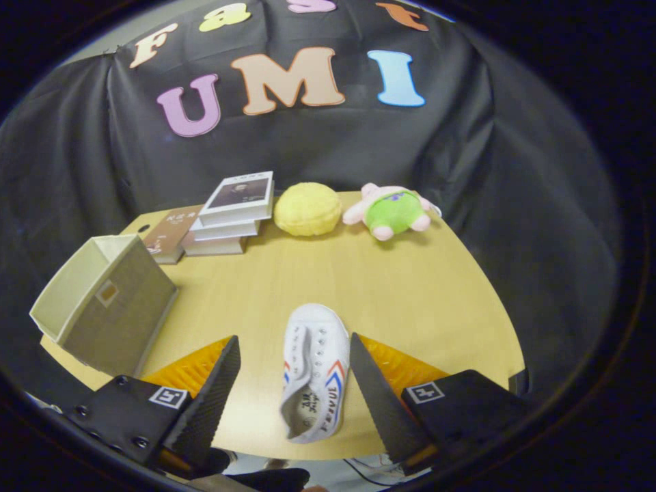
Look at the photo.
the spot at pixel (318, 162) depth value: 798 mm
the storage box located at (111, 304) depth value: 202 mm
the yellow plush ball located at (307, 209) depth value: 492 mm
the wooden table located at (401, 287) depth value: 394 mm
the spot at pixel (480, 225) depth value: 822 mm
the spot at pixel (471, 218) depth value: 841 mm
